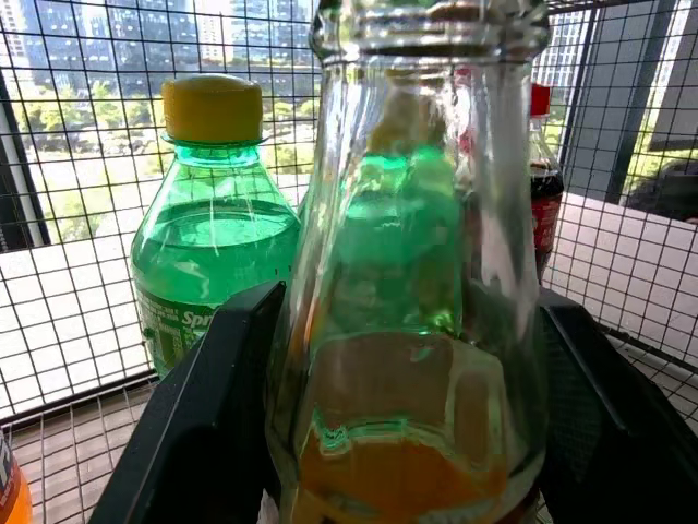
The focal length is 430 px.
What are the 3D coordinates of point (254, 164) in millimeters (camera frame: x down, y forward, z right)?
(-31, 137, -30)

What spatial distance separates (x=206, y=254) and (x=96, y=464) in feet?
0.51

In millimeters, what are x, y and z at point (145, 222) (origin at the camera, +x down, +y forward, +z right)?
(-13, 143, -68)

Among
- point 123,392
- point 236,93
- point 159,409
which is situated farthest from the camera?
point 123,392

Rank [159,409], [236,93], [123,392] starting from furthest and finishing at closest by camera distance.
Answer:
[123,392], [236,93], [159,409]

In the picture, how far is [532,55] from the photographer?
6.6cm

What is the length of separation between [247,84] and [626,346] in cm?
30.5

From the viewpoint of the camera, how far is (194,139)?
0.12 metres

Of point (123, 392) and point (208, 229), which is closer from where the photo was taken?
point (208, 229)

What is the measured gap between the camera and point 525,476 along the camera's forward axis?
0.07m

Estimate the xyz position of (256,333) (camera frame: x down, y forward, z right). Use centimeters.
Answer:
(1.2, 7.2, -1.6)

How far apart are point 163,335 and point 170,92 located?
74 mm

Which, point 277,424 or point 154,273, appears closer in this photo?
point 277,424

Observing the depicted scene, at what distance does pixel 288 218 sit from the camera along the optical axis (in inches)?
5.59

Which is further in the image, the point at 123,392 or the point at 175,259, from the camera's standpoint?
the point at 123,392

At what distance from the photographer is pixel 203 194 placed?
0.13m

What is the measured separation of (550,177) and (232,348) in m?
0.23

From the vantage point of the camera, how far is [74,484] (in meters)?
0.20

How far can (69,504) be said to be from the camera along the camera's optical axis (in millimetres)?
193

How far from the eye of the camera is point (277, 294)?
0.08 metres

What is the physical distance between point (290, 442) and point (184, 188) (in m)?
0.10

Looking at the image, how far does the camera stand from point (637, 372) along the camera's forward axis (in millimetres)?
66

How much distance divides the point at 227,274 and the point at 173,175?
0.04 meters
